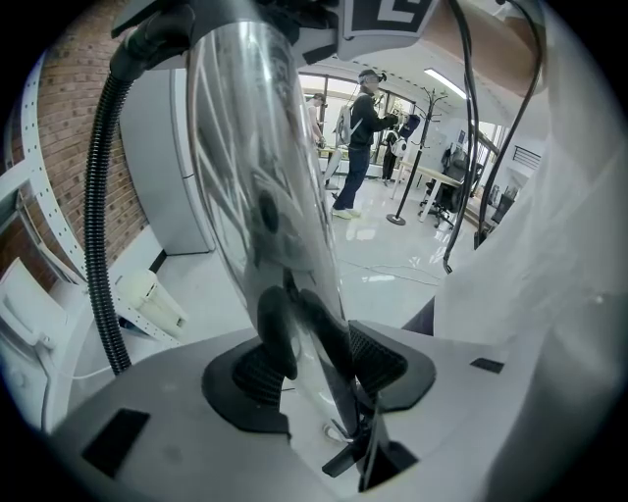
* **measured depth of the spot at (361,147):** 54in.
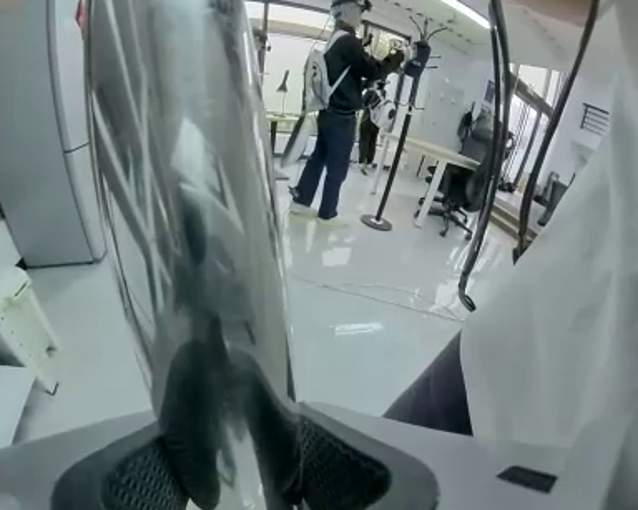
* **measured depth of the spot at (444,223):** 105in.
